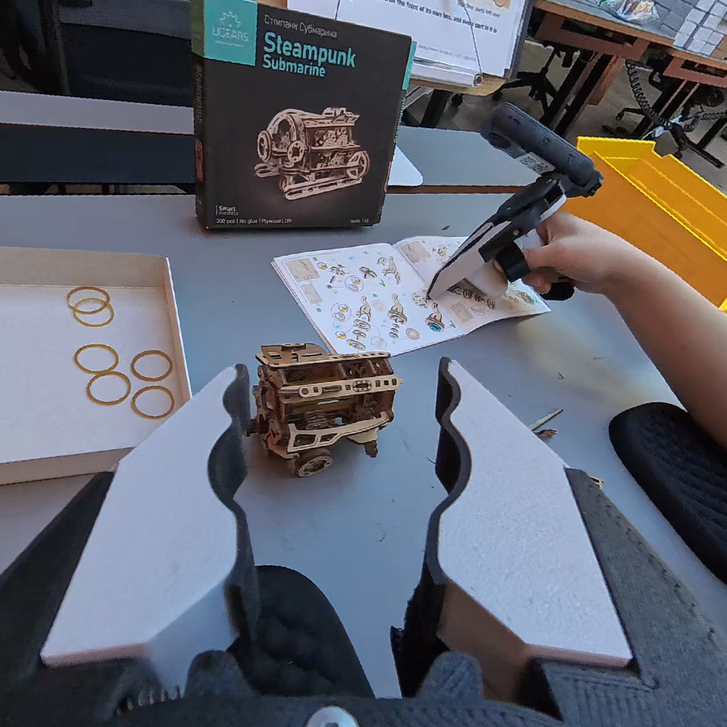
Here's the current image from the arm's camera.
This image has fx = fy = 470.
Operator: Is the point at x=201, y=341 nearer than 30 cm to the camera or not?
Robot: no
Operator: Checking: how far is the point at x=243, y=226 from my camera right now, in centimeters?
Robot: 47.0
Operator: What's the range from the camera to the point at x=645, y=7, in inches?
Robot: 101.0
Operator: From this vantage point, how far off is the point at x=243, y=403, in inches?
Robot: 5.0
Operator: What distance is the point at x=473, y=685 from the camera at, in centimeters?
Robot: 5.5
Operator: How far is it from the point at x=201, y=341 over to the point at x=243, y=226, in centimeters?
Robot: 14.9
